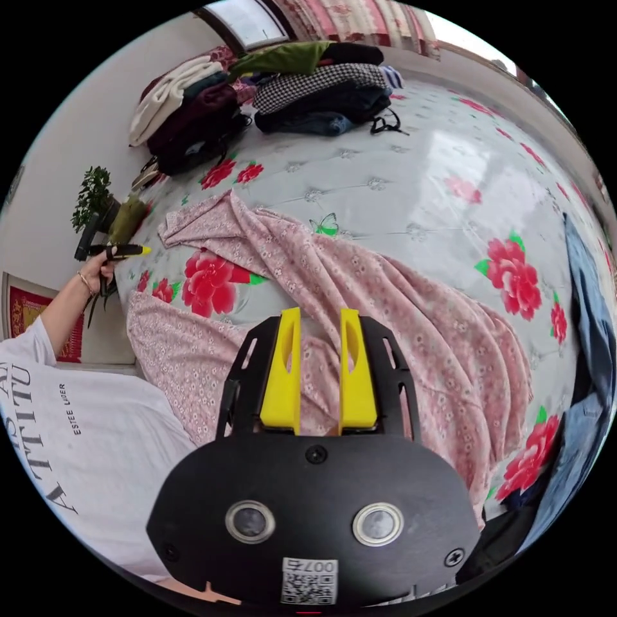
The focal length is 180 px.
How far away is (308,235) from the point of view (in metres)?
0.310

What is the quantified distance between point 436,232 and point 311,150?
15.59 inches

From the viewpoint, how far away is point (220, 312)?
1.118 feet

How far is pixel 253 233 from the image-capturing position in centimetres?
35.5

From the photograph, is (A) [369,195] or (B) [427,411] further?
(A) [369,195]

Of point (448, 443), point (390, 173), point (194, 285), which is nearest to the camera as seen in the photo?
point (448, 443)

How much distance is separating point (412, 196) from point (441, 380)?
33.7 cm

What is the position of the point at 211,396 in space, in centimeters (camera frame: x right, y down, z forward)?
(-19.8, 16.7, 31.3)

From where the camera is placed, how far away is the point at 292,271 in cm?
30.3

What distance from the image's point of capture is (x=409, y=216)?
0.275 m

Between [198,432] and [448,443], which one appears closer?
[448,443]

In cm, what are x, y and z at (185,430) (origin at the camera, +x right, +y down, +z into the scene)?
(-30.0, 28.4, 32.0)

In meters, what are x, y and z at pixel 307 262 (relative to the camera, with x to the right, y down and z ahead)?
(-0.002, -0.083, 0.286)

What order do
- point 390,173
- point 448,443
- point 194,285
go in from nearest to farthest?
point 448,443 < point 390,173 < point 194,285

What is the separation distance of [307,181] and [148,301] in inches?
23.29

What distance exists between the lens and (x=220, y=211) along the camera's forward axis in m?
0.419

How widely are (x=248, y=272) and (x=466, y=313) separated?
1.249ft

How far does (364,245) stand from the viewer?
288mm

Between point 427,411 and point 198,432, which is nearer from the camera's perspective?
point 427,411

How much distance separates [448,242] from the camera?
0.247 metres

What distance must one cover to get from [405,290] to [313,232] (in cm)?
19.5

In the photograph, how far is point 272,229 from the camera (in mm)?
343

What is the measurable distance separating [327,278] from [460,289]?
223 millimetres
